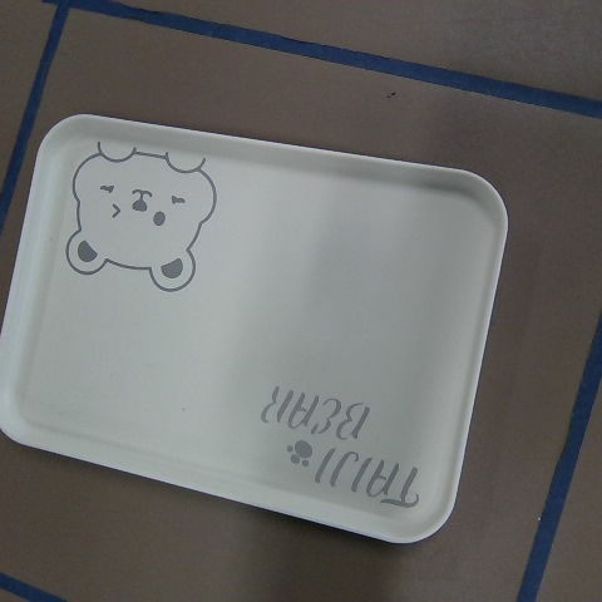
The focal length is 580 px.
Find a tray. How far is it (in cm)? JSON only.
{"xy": [247, 320], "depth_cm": 37.0}
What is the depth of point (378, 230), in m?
0.358
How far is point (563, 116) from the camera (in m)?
0.345
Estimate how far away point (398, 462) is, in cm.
35.0
